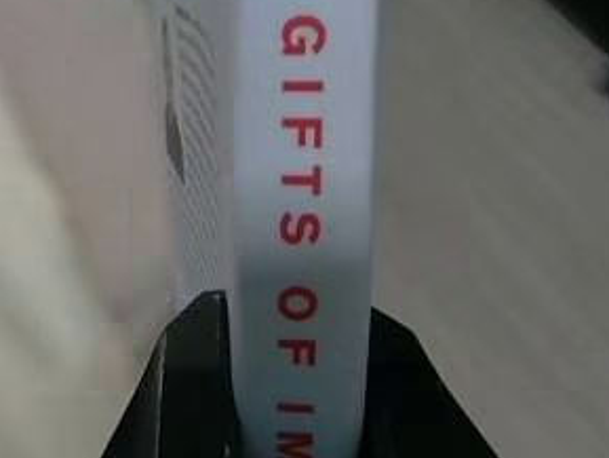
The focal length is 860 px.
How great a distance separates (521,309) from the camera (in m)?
0.849

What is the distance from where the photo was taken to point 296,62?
0.216ft

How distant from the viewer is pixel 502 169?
90.0 centimetres

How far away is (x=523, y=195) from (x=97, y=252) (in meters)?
0.638

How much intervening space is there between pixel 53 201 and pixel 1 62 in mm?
73

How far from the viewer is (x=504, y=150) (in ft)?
2.983

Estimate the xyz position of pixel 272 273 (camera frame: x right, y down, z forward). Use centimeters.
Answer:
(-0.3, 0.4, 6.8)

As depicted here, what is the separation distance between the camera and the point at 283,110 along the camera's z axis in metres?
0.066

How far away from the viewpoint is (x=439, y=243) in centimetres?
85.8

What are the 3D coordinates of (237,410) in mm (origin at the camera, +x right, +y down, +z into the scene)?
(-6, 15, 72)

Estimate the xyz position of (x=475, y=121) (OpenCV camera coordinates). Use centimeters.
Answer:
(17.4, -11.0, 91.7)

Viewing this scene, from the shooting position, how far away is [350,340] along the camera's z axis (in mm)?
70

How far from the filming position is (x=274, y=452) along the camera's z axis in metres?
0.073

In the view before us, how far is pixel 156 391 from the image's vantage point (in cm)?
7.5

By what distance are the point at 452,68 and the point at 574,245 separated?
223 mm
